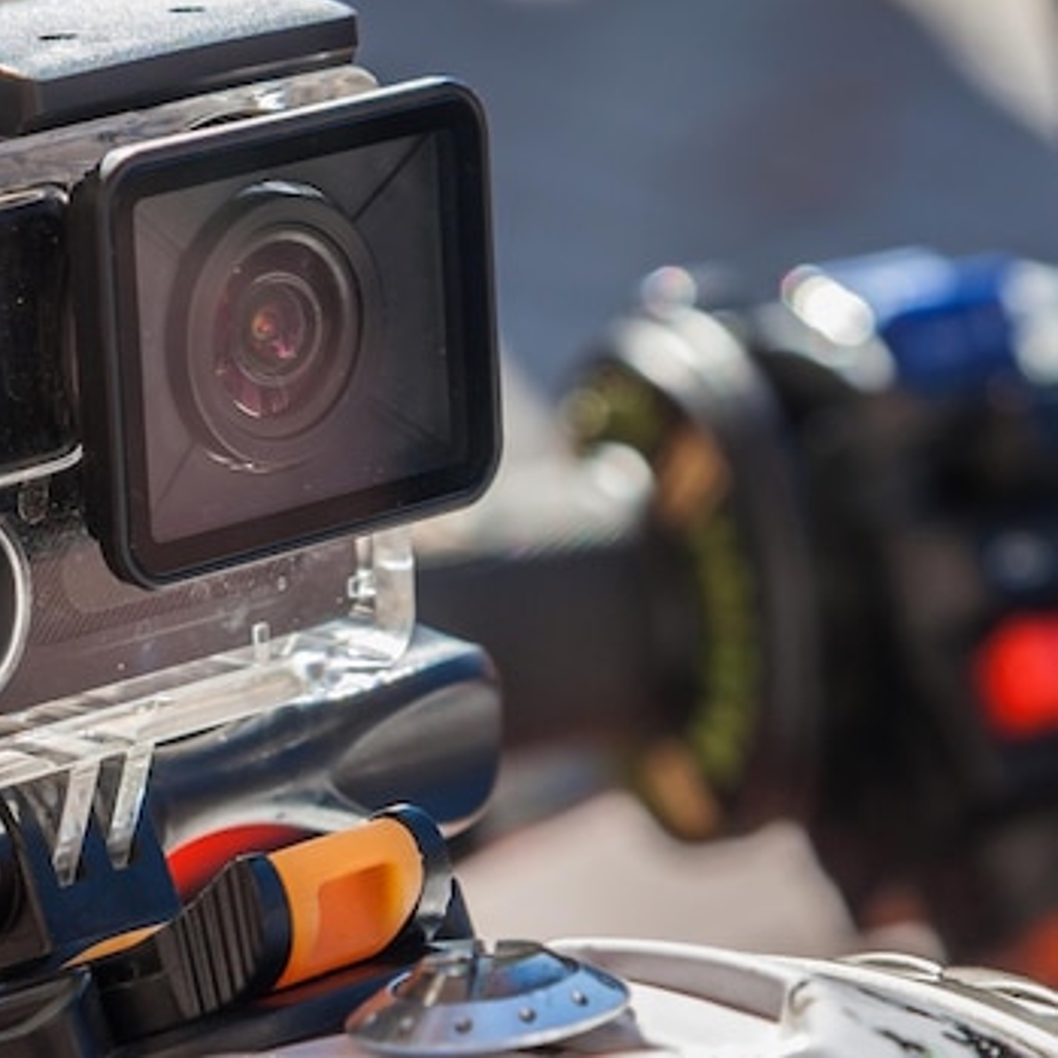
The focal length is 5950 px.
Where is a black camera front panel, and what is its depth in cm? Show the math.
Pixel: (286, 328)
Edges: (134, 577), (438, 80)
Size in the image = sqrt((438 - 134)^2 + (577 - 80)^2) = 583 px
True size: about 4.8 cm
Distance = focal length * true size / size in the image = 5950 * 4.8 / 583 = 49.0 cm
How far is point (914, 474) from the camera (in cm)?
71.8
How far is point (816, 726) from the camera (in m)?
0.721
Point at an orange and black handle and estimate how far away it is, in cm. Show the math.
Pixel: (283, 923)
Edges: (101, 1001), (447, 853)
Size in the image = sqrt((447 - 101)^2 + (1001 - 853)^2) = 376 px
True size: about 3.1 cm
Distance = focal length * true size / size in the image = 5950 * 3.1 / 376 = 49.1 cm
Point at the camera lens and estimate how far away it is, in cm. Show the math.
Pixel: (271, 322)
Edges: (253, 465), (292, 186)
Size in the image = sqrt((292 - 253)^2 + (465 - 186)^2) = 282 px
True size: about 2.3 cm
Distance = focal length * true size / size in the image = 5950 * 2.3 / 282 = 48.5 cm
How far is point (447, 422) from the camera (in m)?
0.504
